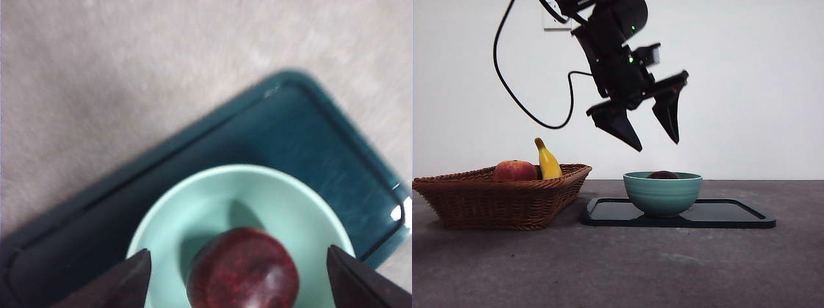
Counting only the direction the gripper points, the green bowl at (309,221) is ahead of the jaw tips by 2.9 inches.
The left/right displacement of the green bowl at (309,221) relative to the tool tip is 1.6 inches right.
